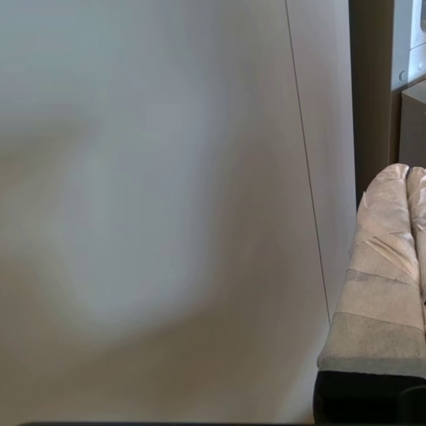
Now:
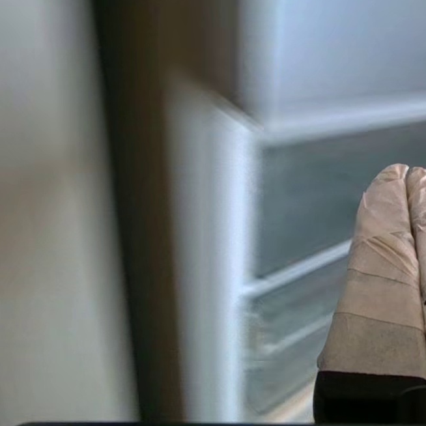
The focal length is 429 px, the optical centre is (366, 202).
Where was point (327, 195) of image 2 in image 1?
out of view
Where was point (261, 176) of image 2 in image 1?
out of view
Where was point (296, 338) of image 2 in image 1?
out of view
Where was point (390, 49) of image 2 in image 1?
out of view
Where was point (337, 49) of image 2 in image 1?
out of view
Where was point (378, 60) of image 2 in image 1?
out of view
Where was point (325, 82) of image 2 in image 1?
out of view
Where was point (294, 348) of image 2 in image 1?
out of view
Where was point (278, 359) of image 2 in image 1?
out of view
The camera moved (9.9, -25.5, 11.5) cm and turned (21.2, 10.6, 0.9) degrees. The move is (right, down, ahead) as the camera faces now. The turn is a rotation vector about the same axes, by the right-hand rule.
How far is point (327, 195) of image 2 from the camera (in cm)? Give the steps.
Match in image 1: out of view, so can't triangulate
Estimated depth: about 40.0 cm
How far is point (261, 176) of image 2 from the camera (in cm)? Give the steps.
Match in image 1: out of view, so can't triangulate
Estimated depth: about 34.2 cm
